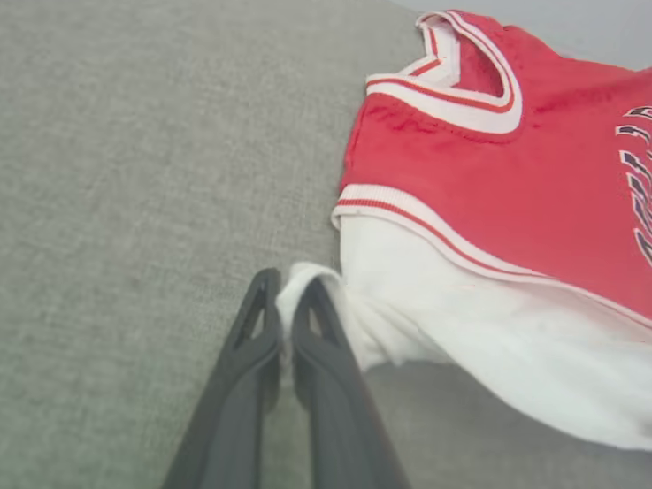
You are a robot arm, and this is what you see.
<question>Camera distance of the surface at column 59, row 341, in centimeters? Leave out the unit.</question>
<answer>10.9</answer>
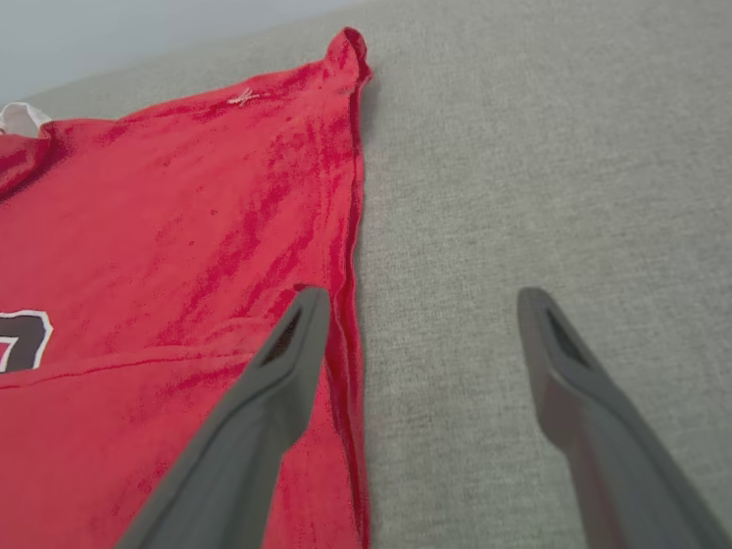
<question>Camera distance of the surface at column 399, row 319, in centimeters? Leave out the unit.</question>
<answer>17.4</answer>
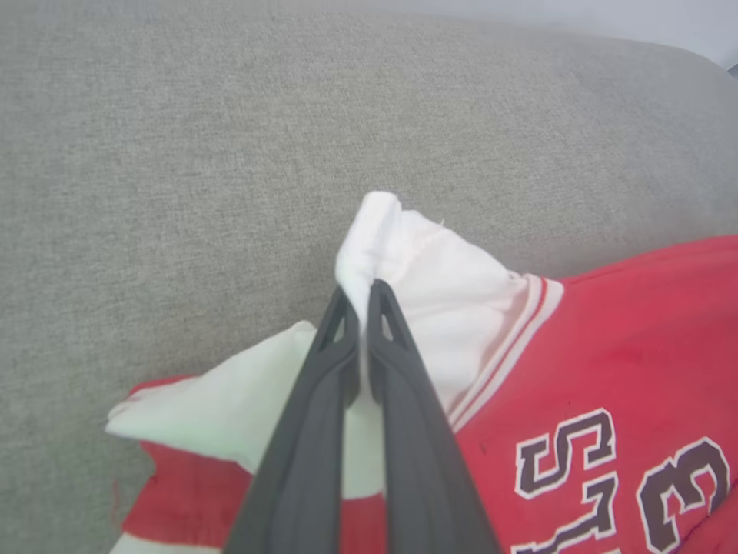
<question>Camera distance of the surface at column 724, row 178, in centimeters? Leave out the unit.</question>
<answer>32.2</answer>
